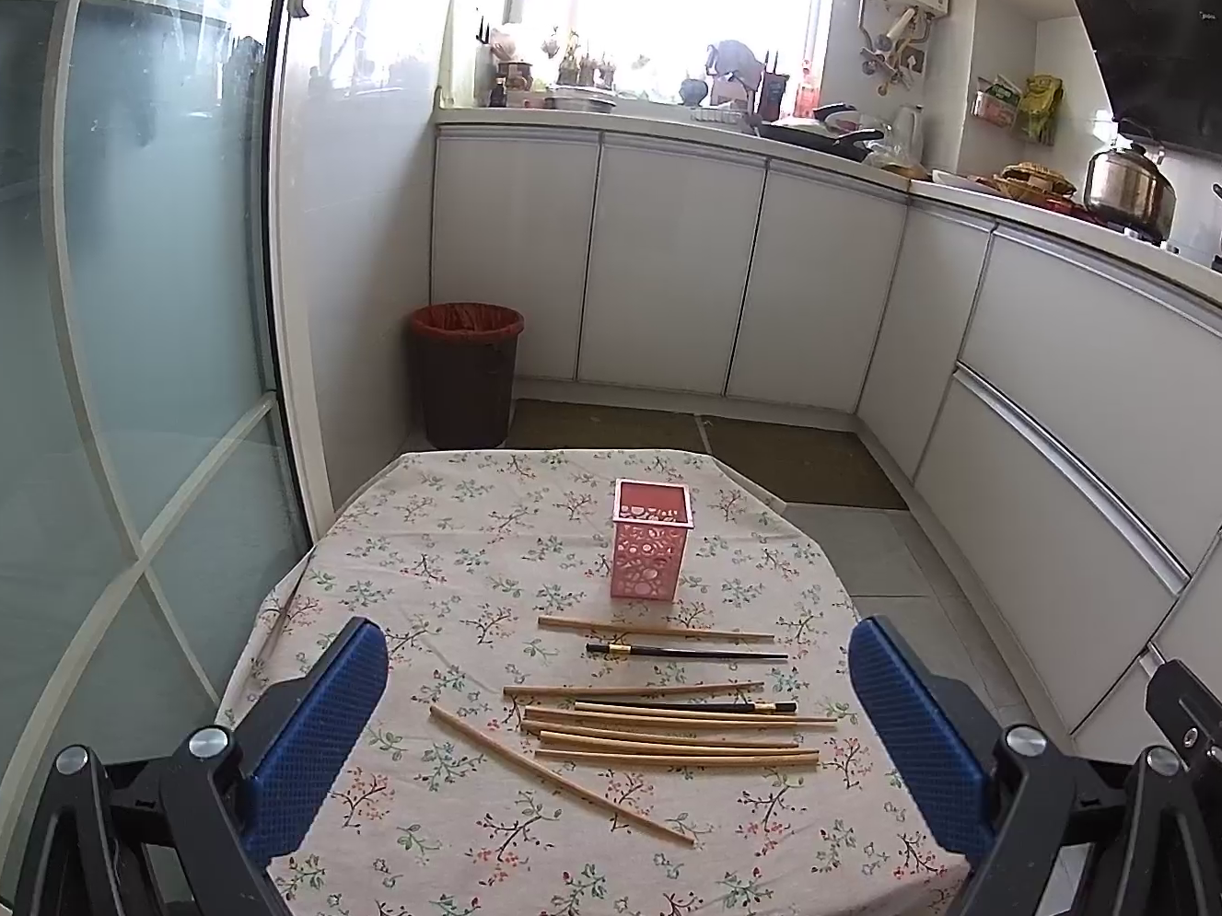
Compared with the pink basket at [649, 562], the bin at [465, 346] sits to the left in the photo.
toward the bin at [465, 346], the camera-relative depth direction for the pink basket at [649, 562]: farther
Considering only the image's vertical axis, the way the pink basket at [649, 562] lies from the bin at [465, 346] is down.
